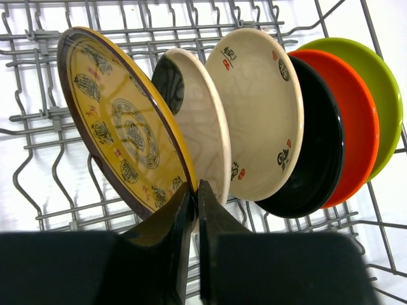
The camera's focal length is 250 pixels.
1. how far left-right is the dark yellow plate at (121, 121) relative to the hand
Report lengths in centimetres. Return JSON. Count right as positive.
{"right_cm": -5.5}
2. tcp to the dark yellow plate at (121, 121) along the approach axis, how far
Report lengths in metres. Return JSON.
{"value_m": 0.055}
